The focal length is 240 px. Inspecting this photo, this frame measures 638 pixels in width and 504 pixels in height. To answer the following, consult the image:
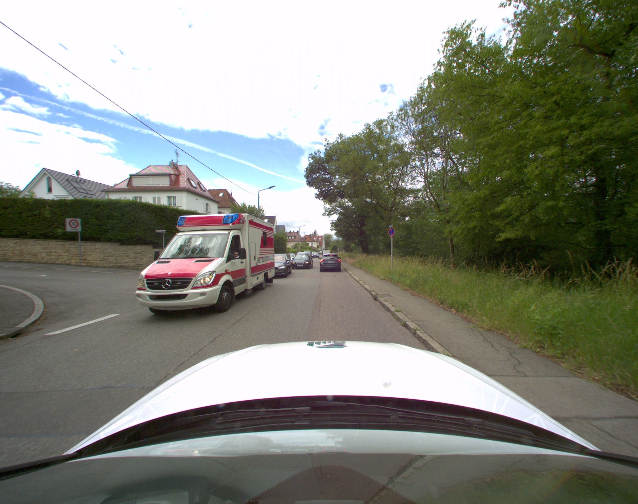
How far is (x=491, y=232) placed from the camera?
31.5 feet

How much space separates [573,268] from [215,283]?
13.6 meters

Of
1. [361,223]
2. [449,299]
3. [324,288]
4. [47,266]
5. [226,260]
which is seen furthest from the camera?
[361,223]

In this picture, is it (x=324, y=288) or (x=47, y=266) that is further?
(x=47, y=266)

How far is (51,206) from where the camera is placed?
51.6 ft

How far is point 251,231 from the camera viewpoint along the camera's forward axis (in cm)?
822

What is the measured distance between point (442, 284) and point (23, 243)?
82.4ft

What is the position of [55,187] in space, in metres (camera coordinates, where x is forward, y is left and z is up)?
(35.50, 39.83, 9.21)

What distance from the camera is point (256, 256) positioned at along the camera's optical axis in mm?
8583

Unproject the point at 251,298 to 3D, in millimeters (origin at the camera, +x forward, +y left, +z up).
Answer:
(7998, 2399, -1575)

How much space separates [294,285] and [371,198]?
1594 cm

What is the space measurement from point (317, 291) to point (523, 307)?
638cm

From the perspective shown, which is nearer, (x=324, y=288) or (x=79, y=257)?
(x=324, y=288)

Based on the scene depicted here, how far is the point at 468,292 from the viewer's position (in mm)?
5701

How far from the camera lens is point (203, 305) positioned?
5.77 metres

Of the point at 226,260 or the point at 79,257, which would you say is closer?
the point at 226,260

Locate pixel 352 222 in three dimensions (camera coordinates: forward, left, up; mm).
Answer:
(33721, -4158, 3867)

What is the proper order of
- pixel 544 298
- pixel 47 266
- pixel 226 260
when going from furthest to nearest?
pixel 47 266 > pixel 226 260 > pixel 544 298

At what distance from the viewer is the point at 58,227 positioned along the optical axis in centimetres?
1608

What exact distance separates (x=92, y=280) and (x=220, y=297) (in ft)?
34.1

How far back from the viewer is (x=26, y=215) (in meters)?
15.7

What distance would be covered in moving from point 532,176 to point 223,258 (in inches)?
336

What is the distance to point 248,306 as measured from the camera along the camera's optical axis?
687cm
